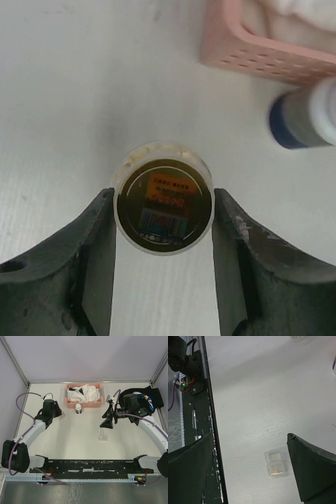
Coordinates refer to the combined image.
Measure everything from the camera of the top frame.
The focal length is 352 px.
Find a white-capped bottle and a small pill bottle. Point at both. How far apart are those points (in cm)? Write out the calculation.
White-capped bottle: at (332, 111), depth ≈ 22.9 cm
Small pill bottle: at (164, 213), depth ≈ 12.9 cm
Gap in the image plane ≈ 11.9 cm
Depth gap = 22.9 - 12.9 = 10.0 cm
Distance = √(gap in the image plane² + depth gap²) = √(11.9² + 10.0²) = 15.5 cm
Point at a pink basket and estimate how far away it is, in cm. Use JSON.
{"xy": [237, 35], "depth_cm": 20.8}
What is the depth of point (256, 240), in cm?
9.1
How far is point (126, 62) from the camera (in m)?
0.272
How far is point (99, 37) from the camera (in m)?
0.267
